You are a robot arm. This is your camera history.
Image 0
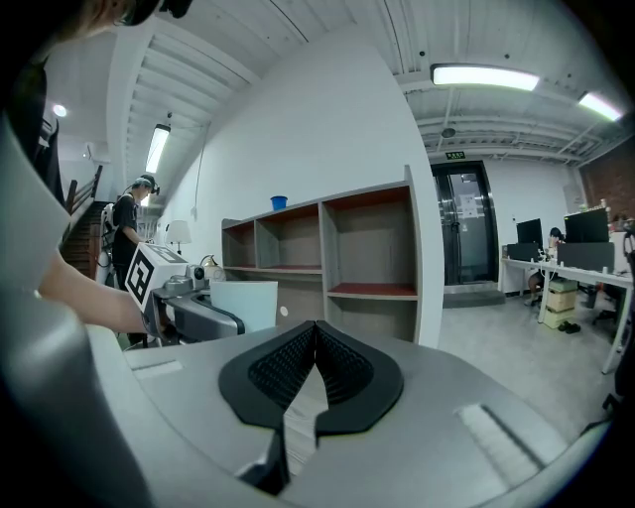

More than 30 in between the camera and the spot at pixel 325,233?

no

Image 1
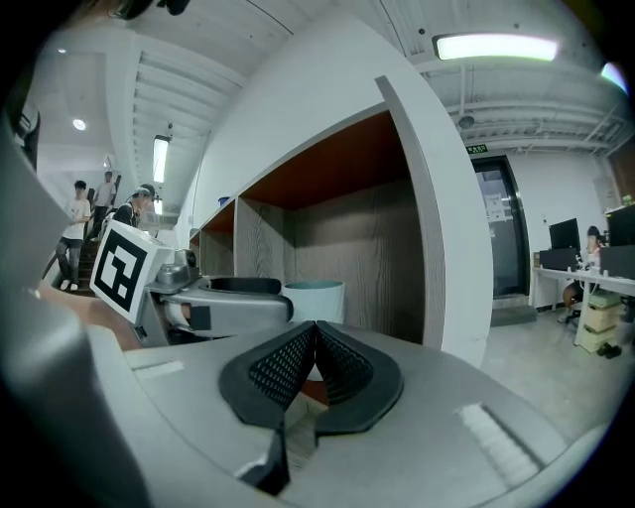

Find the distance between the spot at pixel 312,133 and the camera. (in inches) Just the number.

12.4

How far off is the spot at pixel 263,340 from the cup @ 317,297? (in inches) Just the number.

3.4

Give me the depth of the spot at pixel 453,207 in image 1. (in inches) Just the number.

6.2

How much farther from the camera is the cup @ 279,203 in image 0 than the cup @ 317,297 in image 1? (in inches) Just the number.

17.3

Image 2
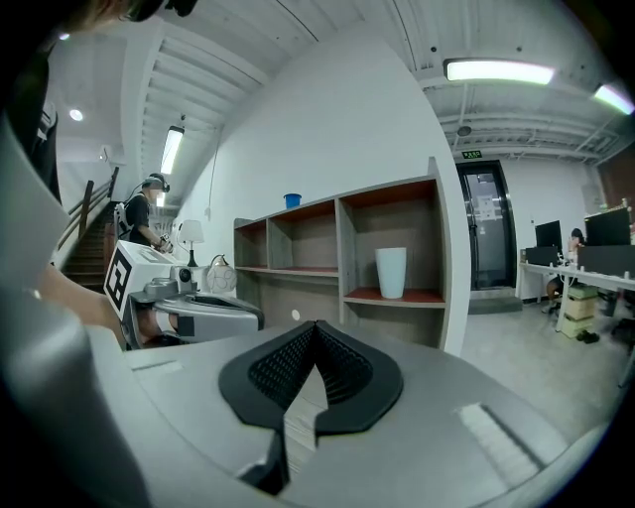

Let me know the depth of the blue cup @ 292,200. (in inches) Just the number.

22.3

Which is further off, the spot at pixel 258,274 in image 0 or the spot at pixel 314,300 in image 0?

spot at pixel 258,274 in image 0

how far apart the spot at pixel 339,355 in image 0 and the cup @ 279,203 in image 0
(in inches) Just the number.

23.7

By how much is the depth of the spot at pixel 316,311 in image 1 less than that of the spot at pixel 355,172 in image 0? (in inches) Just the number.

14.2

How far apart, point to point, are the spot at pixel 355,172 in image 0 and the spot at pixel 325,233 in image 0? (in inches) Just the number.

10.8

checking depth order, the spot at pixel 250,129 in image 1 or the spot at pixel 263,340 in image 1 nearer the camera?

spot at pixel 263,340 in image 1

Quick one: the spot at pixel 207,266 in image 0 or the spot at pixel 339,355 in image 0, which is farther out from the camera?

spot at pixel 207,266 in image 0

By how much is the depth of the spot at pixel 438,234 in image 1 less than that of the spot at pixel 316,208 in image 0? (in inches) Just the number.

17.0

